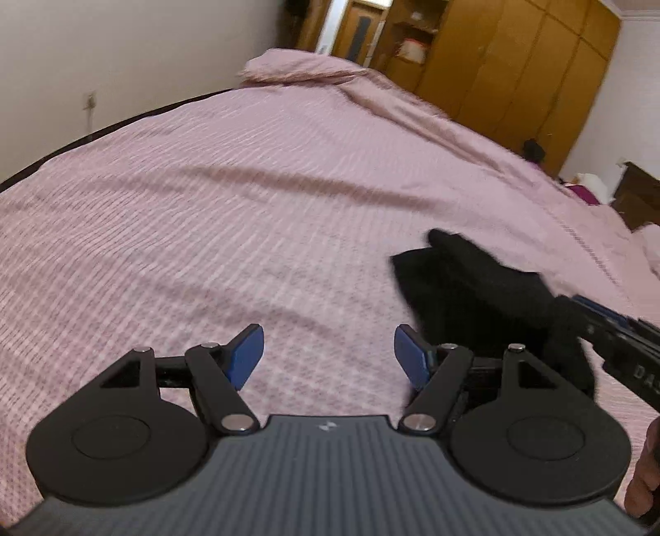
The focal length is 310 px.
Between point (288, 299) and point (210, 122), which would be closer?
point (288, 299)

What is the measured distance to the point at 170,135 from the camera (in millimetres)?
407

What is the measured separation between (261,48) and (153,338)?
2936mm

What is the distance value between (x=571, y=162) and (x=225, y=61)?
3210 millimetres

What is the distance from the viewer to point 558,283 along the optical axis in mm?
441

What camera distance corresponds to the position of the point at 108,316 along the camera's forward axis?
0.607 ft

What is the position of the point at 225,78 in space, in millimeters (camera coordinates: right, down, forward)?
(-822, -1455, 2041)

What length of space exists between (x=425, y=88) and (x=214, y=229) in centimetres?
275.0

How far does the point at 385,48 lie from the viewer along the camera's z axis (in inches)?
98.95

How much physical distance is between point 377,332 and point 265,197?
0.683ft

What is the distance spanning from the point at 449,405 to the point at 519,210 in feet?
2.474

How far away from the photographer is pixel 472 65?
6.887 feet

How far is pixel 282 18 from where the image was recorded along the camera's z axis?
2.286 metres

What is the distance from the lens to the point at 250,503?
0.128ft

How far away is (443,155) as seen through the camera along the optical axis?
776 millimetres

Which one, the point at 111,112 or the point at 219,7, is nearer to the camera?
the point at 111,112

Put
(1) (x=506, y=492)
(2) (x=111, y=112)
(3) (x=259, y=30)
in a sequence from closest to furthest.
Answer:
(1) (x=506, y=492)
(2) (x=111, y=112)
(3) (x=259, y=30)

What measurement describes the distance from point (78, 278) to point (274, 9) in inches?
117.64

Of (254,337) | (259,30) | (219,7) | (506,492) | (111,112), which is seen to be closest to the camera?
(506,492)

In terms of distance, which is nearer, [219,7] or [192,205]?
[192,205]

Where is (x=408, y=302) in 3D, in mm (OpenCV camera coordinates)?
(77, 40, 294)

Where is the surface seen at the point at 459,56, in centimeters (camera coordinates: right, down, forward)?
(113.8, -179.9, 209.1)

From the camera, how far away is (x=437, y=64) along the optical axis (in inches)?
86.77
